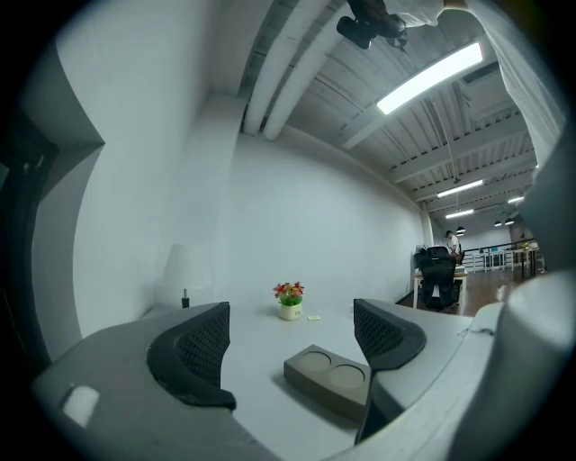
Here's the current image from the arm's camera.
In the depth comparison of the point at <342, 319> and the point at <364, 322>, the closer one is the point at <364, 322>.
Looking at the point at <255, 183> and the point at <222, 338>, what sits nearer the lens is the point at <222, 338>.
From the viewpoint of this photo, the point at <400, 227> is 8.1 ft away.
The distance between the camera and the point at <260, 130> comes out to 4.4 ft.
